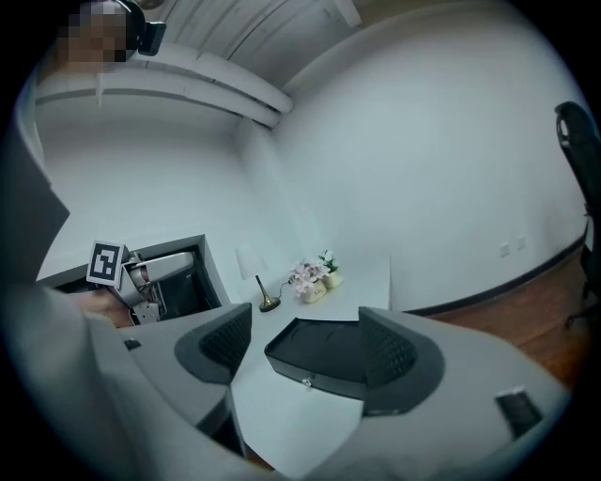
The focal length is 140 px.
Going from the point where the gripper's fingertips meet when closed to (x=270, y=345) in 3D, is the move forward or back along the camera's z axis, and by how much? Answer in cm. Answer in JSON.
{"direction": "forward", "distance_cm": 17.9}

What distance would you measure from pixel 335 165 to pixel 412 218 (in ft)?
2.386

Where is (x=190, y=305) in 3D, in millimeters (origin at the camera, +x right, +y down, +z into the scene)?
(-1306, 791, 1293)

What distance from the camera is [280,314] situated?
0.609 metres

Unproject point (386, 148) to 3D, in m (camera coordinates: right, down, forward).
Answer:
(0.606, -0.644, 0.837)

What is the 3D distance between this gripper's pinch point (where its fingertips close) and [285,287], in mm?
948

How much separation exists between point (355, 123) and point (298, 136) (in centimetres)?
55.8

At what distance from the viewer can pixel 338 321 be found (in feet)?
0.987

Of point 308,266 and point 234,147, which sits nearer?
point 308,266

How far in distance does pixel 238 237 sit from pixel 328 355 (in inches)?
44.56

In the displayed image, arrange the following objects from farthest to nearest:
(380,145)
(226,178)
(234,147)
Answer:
(234,147), (226,178), (380,145)

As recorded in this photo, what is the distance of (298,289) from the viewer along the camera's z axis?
1.898 feet

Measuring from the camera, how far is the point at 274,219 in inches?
51.64

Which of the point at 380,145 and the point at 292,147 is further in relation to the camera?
the point at 292,147

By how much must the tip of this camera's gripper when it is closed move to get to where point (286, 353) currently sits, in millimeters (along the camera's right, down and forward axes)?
(-27, 199, 149)

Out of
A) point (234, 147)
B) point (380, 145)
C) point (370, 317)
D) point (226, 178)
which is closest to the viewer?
point (370, 317)

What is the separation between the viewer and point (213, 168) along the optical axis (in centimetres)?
113.9

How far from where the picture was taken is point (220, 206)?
3.612 feet

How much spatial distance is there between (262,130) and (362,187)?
1191 mm

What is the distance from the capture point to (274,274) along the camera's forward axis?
1310 mm

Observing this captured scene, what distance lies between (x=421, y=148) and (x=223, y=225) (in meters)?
1.596

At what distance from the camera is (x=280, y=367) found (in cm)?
24.7

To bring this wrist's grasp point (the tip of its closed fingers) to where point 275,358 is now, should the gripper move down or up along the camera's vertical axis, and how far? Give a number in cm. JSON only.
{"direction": "down", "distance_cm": 20.7}

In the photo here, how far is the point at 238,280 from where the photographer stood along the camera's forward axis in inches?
40.84

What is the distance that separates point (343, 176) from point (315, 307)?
99.3cm

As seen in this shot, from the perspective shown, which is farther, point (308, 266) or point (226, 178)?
point (226, 178)

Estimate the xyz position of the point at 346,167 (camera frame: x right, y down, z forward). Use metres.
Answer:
(0.350, -0.566, 1.048)
